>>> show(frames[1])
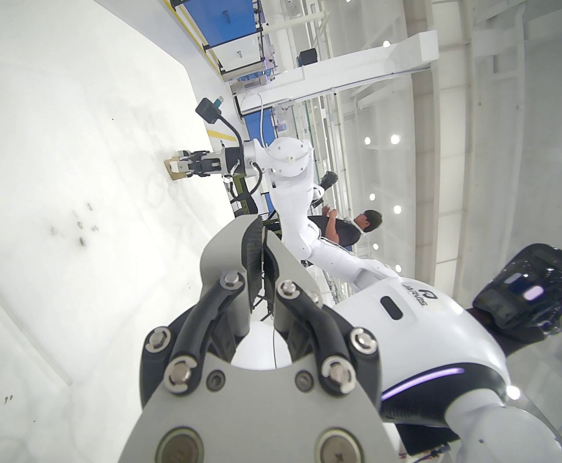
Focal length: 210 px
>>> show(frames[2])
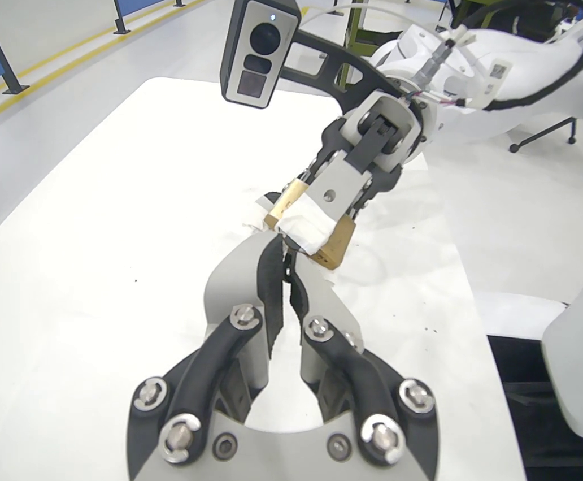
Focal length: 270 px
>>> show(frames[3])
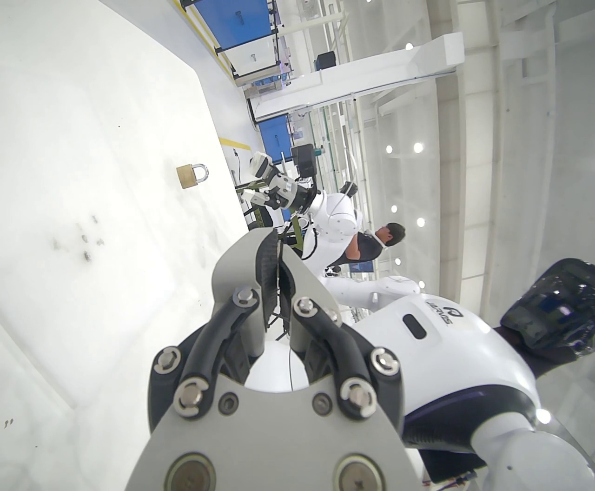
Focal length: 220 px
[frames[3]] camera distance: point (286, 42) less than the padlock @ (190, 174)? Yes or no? No
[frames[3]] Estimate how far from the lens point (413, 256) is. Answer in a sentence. I'd say 5.1 m.
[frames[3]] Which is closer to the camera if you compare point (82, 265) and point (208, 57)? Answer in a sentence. It looks like point (82, 265) is nearer.
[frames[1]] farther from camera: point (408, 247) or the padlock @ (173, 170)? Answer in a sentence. That would be point (408, 247).
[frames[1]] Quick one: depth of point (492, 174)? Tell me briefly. Depth: 2.7 m.
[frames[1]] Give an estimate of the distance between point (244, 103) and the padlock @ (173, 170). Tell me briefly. 5.0 m
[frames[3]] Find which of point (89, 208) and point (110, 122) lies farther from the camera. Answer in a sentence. Point (110, 122) is the farther one.
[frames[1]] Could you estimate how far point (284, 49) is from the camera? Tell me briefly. About 4.5 m from the camera.
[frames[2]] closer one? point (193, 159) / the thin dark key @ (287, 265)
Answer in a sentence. The nearer one is the thin dark key @ (287, 265).
